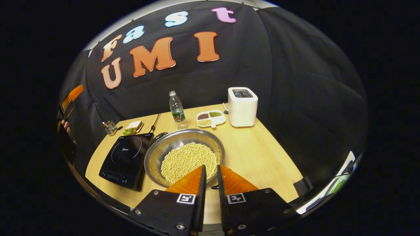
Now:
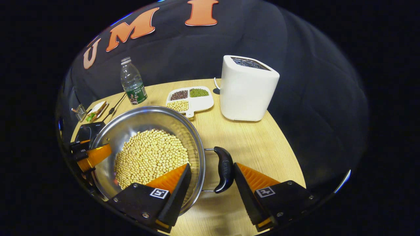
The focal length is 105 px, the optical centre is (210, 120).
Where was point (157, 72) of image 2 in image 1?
[182, 100]
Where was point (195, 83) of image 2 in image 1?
[211, 108]
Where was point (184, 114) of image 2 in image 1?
[210, 126]
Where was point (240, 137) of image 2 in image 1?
[242, 135]
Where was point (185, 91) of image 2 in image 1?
[206, 114]
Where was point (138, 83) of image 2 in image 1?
[180, 108]
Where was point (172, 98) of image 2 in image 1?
[199, 118]
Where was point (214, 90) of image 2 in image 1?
[224, 112]
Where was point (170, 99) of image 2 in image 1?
[197, 119]
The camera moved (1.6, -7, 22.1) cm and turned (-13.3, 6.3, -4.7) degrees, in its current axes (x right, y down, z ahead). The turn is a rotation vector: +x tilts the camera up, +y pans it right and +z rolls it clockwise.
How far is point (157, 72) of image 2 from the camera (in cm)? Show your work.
Match in image 1: (182, 100)
Lens distortion: too large to triangulate
Estimated depth ≈ 51.9 cm
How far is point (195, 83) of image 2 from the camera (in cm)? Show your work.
Match in image 1: (211, 108)
Lens distortion: too large to triangulate
Estimated depth ≈ 48.6 cm
